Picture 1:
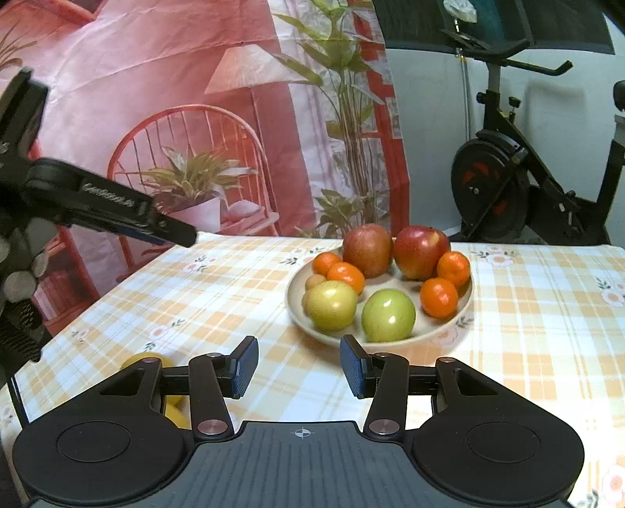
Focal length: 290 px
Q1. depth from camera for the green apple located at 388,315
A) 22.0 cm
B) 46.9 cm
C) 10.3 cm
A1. A

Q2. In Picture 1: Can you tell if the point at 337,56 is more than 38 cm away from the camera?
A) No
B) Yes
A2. B

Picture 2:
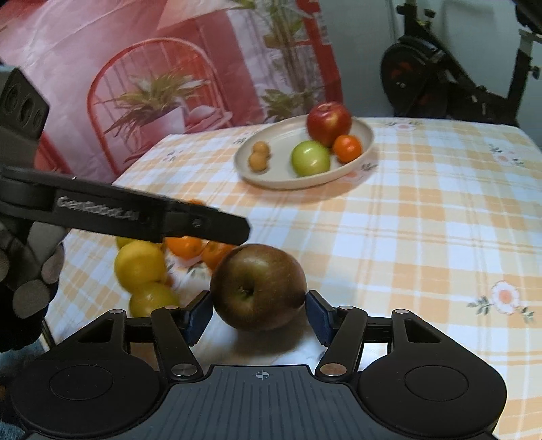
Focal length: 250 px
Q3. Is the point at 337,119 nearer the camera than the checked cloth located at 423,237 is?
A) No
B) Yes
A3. A

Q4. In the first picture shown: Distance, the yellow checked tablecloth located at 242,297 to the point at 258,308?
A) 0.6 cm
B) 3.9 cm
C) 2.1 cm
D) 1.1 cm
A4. B

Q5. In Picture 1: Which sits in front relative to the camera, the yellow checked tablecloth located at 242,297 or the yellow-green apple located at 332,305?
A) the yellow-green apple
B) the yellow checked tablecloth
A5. A

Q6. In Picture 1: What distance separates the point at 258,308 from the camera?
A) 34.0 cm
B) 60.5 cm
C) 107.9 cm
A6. A

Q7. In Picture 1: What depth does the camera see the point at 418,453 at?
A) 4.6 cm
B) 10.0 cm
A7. A

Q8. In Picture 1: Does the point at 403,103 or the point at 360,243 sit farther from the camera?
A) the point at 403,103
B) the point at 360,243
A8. A

